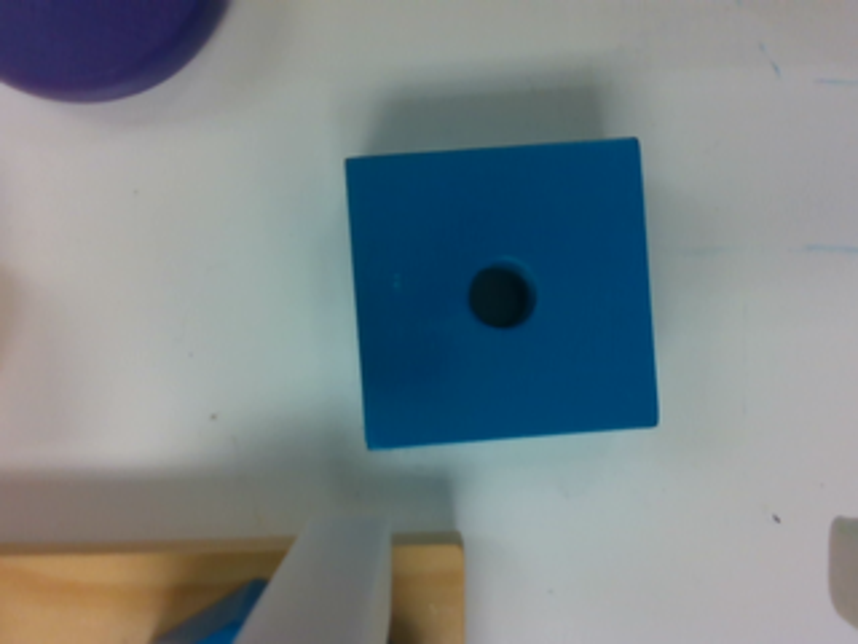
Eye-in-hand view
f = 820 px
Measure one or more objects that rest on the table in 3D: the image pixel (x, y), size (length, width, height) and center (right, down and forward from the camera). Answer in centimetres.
blue square block: [500, 291], [6.9, 6.8, 3.0], [1.7, -0.7, 20.7] cm

